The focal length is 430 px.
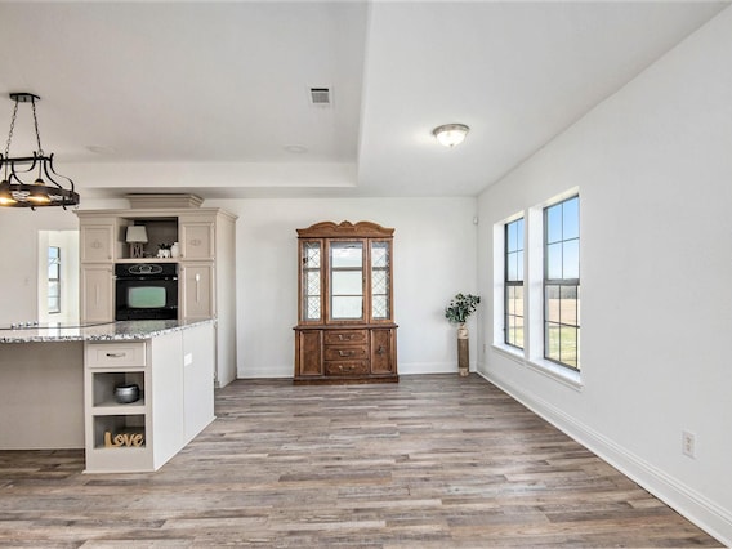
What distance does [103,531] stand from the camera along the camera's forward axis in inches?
83.9

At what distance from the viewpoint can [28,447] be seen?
3.17 metres

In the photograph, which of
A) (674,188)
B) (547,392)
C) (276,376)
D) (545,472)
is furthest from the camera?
(276,376)

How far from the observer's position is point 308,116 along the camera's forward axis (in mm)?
3655

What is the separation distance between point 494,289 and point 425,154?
81.4 inches

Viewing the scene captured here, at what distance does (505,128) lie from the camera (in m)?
3.26

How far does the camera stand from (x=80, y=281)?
5187 mm

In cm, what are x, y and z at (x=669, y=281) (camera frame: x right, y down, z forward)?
(160, 4, 221)

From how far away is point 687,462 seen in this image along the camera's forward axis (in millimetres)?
2089

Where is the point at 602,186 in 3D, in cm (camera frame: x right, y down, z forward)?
(158, -59, 281)

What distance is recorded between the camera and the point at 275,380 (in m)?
5.46

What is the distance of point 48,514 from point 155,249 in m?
3.79

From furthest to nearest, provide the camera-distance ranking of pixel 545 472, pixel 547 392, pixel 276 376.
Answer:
pixel 276 376
pixel 547 392
pixel 545 472

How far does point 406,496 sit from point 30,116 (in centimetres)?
417

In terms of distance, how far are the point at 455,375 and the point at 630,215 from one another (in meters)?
3.48

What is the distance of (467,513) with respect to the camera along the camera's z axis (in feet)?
7.17

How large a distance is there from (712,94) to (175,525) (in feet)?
10.8

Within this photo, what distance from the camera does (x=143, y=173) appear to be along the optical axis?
198 inches

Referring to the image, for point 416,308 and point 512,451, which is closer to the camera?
point 512,451

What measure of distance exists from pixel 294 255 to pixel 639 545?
4.64m

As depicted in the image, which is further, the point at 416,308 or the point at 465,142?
the point at 416,308

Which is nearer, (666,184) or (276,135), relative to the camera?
(666,184)

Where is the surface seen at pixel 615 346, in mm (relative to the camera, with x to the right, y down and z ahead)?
(1595, 457, 2692)
